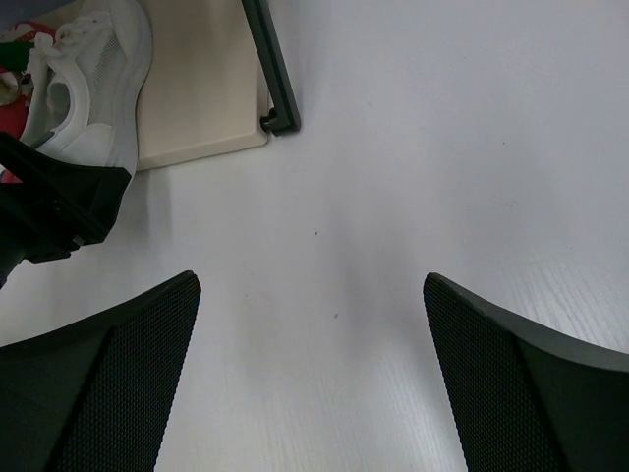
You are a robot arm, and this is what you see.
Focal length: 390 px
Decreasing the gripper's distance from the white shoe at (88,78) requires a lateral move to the left.
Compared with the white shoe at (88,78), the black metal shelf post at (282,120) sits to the right in the photo.
